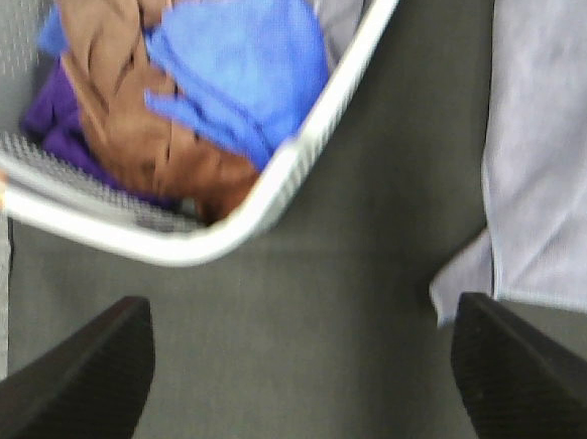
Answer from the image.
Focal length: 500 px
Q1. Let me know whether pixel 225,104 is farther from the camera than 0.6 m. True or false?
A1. false

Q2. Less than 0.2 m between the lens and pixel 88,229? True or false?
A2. false

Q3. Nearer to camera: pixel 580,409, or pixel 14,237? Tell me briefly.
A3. Pixel 580,409 is closer.

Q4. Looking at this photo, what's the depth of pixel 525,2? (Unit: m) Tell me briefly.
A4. That's 0.42 m.

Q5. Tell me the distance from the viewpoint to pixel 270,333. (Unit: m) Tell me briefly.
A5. Around 0.42 m.

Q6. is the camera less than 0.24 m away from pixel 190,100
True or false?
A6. false

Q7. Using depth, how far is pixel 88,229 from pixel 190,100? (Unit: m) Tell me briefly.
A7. About 0.16 m apart.

